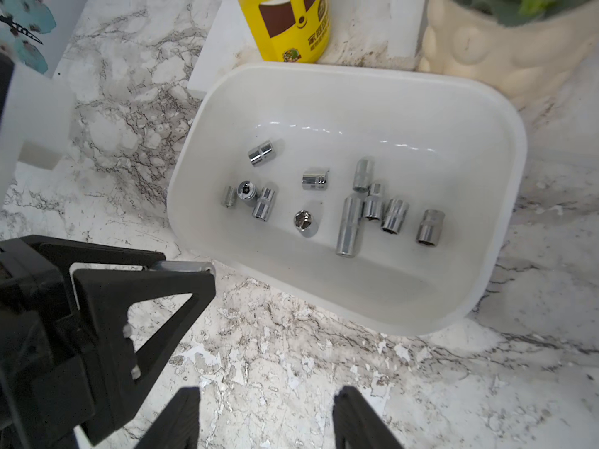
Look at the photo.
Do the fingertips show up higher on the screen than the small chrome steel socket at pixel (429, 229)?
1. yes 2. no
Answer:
2. no
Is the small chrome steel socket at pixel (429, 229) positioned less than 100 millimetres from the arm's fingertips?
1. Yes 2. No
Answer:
2. No
